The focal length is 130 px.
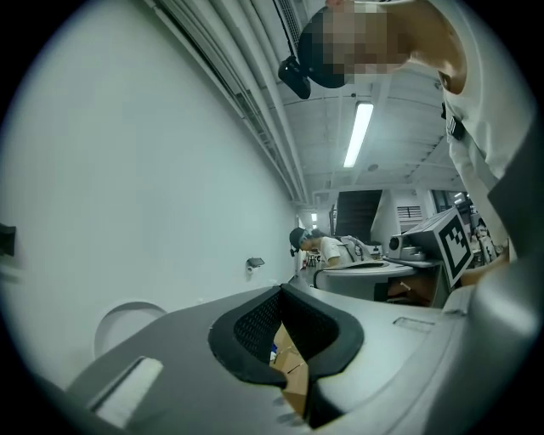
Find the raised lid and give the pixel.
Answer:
(127,327)

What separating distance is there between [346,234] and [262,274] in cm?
357.5

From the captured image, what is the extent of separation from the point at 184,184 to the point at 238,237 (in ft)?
2.281

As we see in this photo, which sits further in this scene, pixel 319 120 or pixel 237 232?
pixel 319 120

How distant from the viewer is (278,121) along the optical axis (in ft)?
4.266

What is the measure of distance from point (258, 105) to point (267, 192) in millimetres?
1215

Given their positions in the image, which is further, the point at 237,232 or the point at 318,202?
the point at 318,202

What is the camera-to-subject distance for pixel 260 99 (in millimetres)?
988

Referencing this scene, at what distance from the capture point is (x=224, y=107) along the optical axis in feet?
3.354

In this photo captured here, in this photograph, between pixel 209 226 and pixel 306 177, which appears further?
pixel 306 177

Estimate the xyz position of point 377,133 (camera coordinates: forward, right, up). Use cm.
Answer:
(148.0, 161.9, 132.9)

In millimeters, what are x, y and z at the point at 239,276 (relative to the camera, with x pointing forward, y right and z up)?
(1172, -353, -580)

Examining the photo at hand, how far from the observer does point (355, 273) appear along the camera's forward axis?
10.6 centimetres

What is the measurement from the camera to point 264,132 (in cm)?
153.5

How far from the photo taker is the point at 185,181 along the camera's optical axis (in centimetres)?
70.9

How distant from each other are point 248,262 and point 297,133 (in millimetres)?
1959

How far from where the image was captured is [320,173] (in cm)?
276.7

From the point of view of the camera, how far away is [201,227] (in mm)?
823
